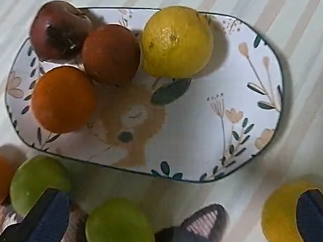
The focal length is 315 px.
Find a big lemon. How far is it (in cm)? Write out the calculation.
Location: (177, 42)
Endpoints: (139, 42), (213, 42)
Span in pixels = 213 − 139 = 74 px
True span ≈ 6.2 cm
Distance = focal length × true span ÷ span in pixels = 315 × 6.2 ÷ 74 = 26.4 cm
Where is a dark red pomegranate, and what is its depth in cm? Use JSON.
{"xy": [59, 31], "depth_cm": 26.7}
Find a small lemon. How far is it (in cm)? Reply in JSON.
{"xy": [288, 226], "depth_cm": 20.3}
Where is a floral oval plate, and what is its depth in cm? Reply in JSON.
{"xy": [234, 112], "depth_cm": 27.7}
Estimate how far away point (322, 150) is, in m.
0.263
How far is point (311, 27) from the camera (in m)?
0.303
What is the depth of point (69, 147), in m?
0.277
